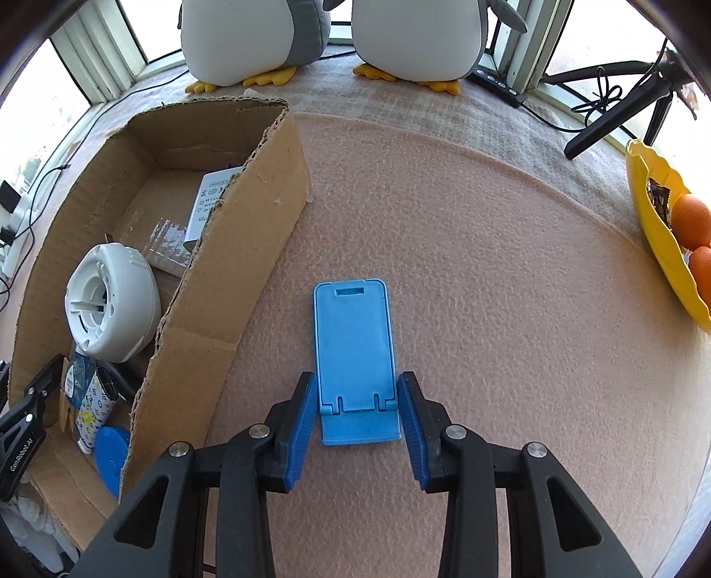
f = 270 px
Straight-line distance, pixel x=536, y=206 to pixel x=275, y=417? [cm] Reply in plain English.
In the real scene, pixel x=536, y=206 and pixel x=275, y=417 are separated by 19.9 centimeters, point to point.

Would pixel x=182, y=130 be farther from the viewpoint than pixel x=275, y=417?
yes

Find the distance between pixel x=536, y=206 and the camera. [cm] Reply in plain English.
Seen from the camera, pixel x=536, y=206 lies at a depth of 15.2 centimeters.

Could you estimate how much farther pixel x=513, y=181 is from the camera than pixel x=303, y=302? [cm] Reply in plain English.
The camera's distance to pixel x=513, y=181 is greater than its distance to pixel x=303, y=302 by 2.1 centimeters.

